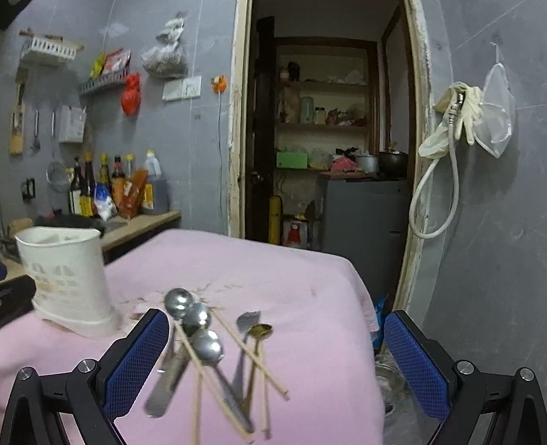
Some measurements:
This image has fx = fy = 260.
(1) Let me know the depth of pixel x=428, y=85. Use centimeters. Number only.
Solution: 75.1
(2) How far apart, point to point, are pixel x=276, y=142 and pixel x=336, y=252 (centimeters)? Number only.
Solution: 125.6
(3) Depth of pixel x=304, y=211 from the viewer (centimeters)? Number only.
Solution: 212.6
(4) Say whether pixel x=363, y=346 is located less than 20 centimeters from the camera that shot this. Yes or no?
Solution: no
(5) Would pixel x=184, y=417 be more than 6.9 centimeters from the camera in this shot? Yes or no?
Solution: yes
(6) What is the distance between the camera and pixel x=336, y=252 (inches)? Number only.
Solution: 52.3
